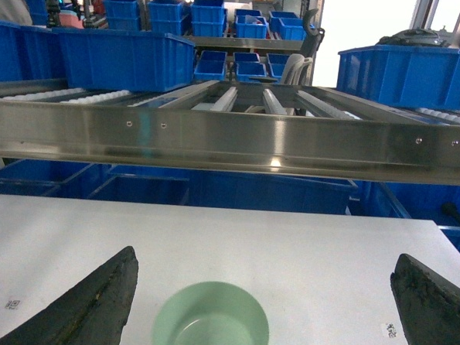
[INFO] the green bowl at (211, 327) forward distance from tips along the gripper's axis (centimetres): 16
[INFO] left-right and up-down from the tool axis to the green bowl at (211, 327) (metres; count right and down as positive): [-0.04, 0.25]
